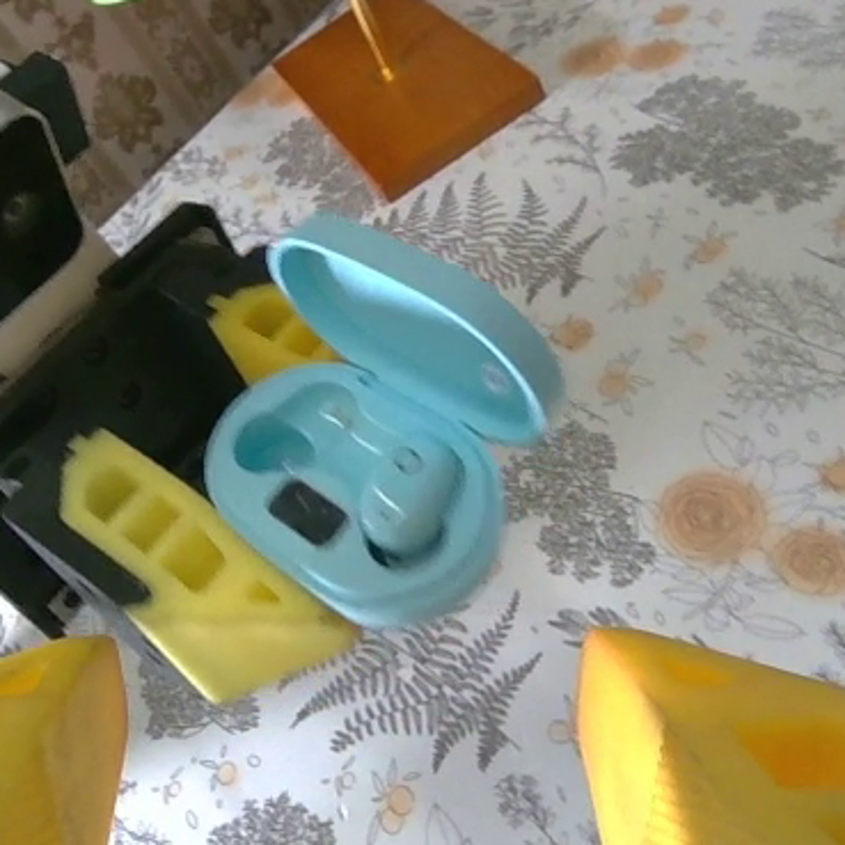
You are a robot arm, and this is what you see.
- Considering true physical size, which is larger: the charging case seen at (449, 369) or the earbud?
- The charging case.
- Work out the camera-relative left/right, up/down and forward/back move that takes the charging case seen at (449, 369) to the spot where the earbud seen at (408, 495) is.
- Left by 0.9 cm / down by 2.1 cm / back by 1.6 cm.
